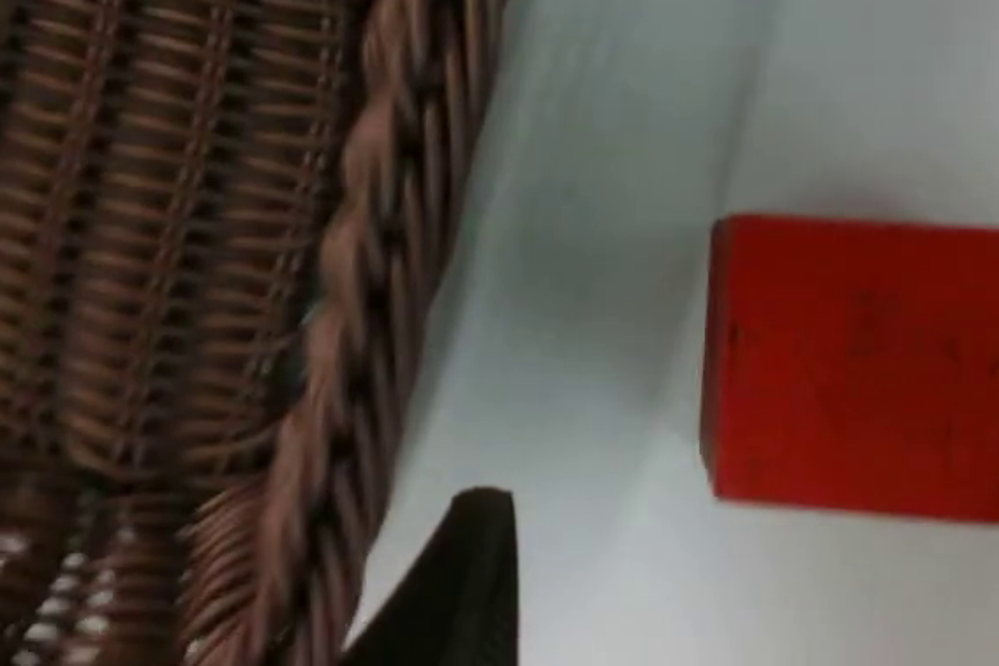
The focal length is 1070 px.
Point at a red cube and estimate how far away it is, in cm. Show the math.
Location: (862, 369)
Opposite edges: (854, 511), (874, 223)
Size in the image = sqrt((874 - 854)**2 + (511 - 223)**2) = 289 px
Physical size ~ 4.8 cm
Depth = focal length * physical size / size in the image = 1070 * 4.8 / 289 = 17.8 cm
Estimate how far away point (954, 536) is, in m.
0.225
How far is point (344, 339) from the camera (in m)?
0.170
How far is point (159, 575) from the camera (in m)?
0.206
